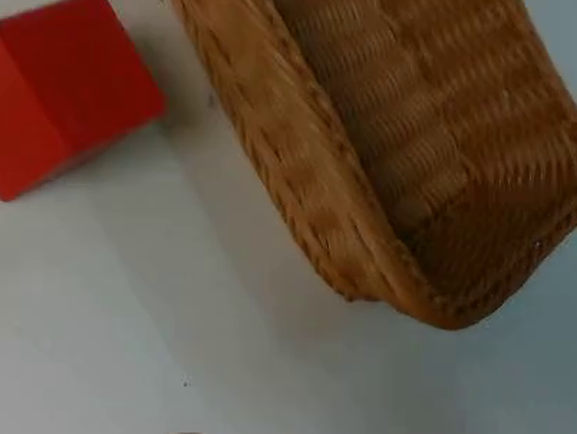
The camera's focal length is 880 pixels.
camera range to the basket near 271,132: 37.8 centimeters
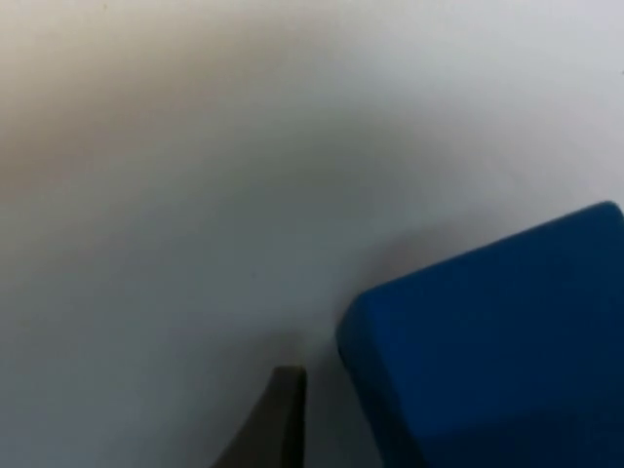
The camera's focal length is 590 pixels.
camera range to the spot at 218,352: 14.4 centimeters
